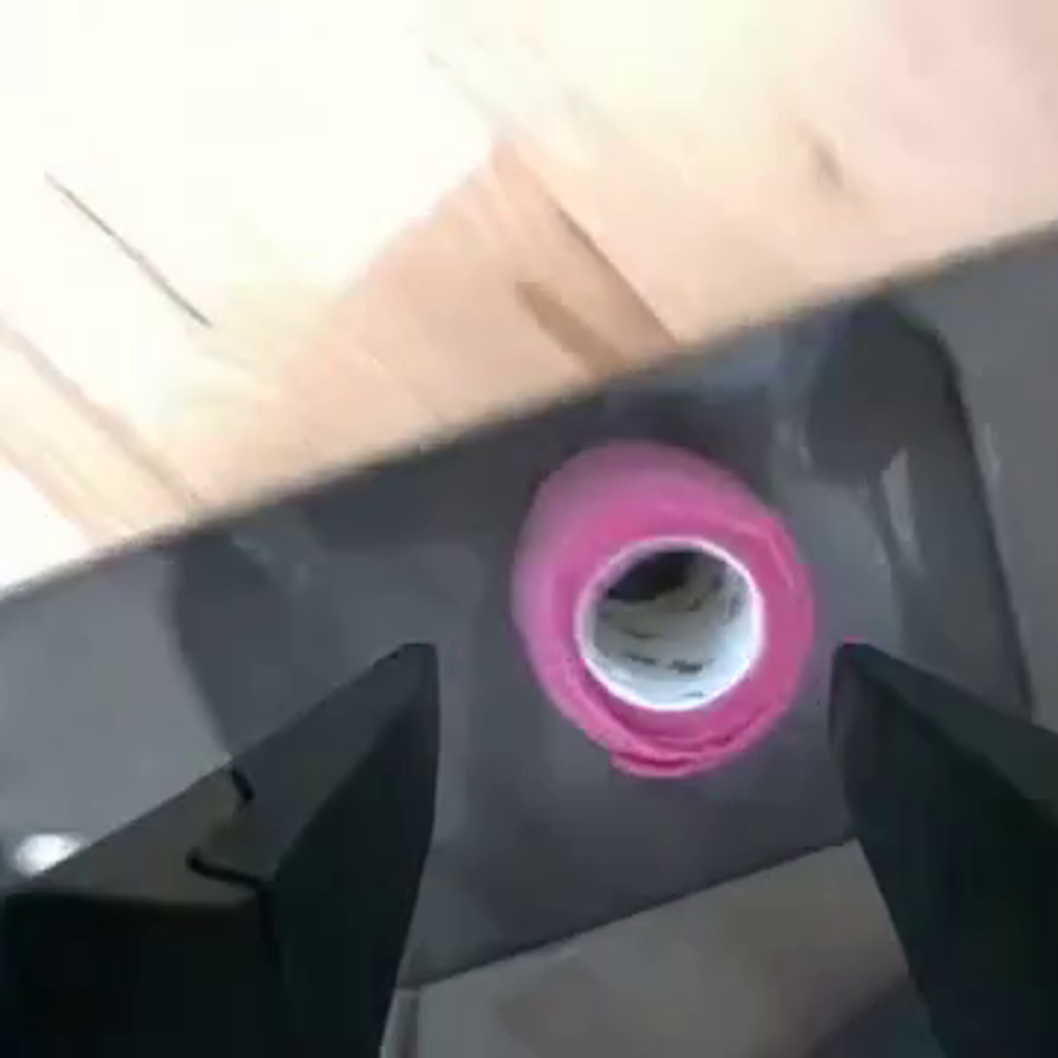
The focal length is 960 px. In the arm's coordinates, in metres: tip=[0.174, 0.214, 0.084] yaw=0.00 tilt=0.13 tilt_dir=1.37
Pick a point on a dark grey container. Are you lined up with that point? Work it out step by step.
Dark grey container: pixel (301, 621)
Where the gripper would land: (592, 497)
Offset right in the picture ≈ -0.066 m
Offset up in the picture ≈ -0.027 m
Picture right, in the arm's axes = (cos(yaw), sin(yaw)) = (cos(0.00), sin(0.00)) = (1.000, 0.000)
Picture up, in the arm's axes = (-sin(yaw), cos(yaw)) = (0.000, 1.000)
Move = offset right × picture right + offset up × picture up = -0.066 × (1.000, 0.000) + (-0.027) × (0.000, 1.000) = (-0.066, -0.027) m
Goal = tip + move = (0.174, 0.214) + (-0.066, -0.027) = (0.108, 0.187) m
Length of the move = √((-0.066)² + (-0.027)²) = 0.071 m
Lined up (within 0.02 m)? 0.071 ≥ 0.02, so no
